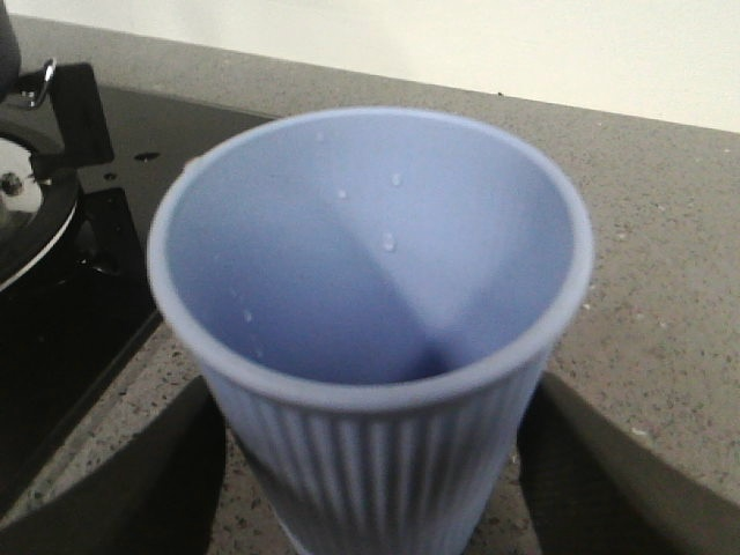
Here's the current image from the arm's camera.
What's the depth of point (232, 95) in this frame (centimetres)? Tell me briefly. That's 38.6 cm.
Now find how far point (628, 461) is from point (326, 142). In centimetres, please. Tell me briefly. I'd say 10.3 cm.
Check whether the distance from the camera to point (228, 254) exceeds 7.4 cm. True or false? True.
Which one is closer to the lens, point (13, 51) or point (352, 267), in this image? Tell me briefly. Point (352, 267), it seems.
